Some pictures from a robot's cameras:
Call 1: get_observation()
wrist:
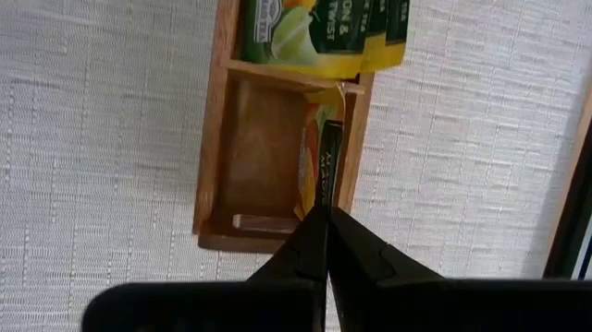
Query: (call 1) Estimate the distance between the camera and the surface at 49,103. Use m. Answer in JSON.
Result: {"result_m": 0.165}
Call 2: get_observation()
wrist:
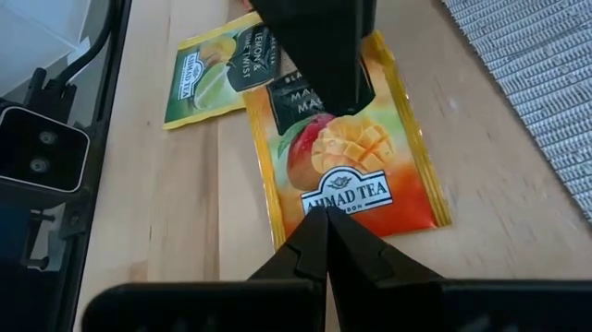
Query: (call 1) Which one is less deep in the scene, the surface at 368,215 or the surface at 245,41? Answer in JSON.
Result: {"result": "surface at 245,41"}
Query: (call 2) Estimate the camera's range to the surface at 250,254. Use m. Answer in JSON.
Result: {"result_m": 0.100}
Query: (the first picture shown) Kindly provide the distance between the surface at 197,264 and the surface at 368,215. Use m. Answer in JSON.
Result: {"result_m": 0.120}
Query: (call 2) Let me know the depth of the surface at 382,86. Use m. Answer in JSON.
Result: {"result_m": 0.099}
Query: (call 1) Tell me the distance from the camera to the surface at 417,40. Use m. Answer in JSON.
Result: {"result_m": 0.202}
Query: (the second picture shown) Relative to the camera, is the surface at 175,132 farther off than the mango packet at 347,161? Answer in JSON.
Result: {"result": true}
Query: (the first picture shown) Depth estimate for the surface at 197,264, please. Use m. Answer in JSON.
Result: {"result_m": 0.194}
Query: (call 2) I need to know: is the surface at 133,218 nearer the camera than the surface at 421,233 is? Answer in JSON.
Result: {"result": false}
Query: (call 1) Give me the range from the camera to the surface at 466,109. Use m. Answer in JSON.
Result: {"result_m": 0.217}
